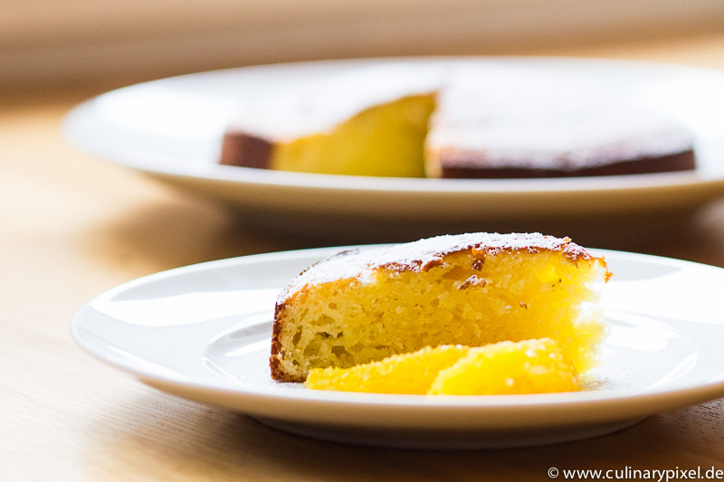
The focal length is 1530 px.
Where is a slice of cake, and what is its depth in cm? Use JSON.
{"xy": [438, 300], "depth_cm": 43.5}
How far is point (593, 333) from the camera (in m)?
0.437
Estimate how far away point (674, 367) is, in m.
0.427
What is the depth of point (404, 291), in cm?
43.5
